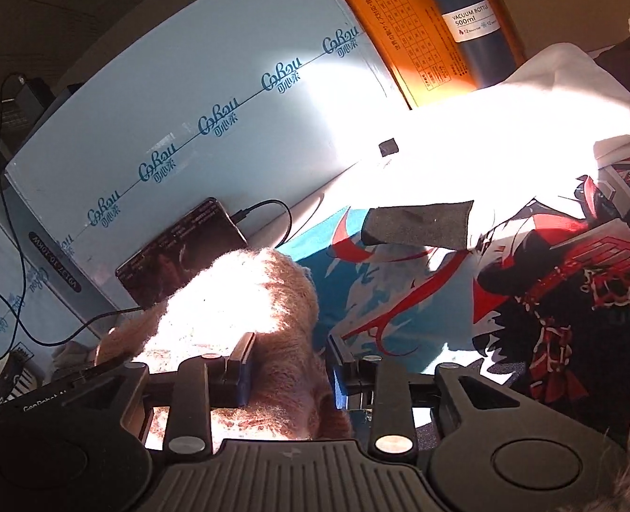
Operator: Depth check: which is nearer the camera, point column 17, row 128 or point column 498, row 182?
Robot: Point column 498, row 182 is nearer.
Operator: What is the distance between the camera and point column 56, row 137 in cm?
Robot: It's about 30.9 cm away.
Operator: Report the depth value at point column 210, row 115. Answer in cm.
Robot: Estimated at 35.4 cm.
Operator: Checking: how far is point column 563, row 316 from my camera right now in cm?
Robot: Roughly 12.7 cm from the viewpoint.
